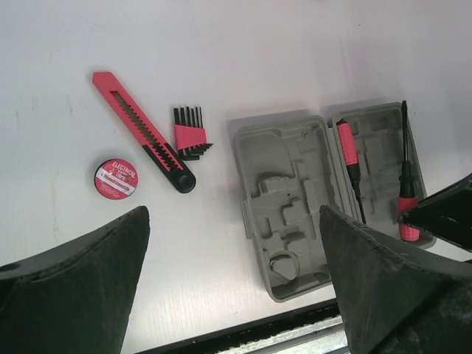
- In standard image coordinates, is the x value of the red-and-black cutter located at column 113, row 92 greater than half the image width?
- no
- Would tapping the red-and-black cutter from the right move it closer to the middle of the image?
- no
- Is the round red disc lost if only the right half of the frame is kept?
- yes
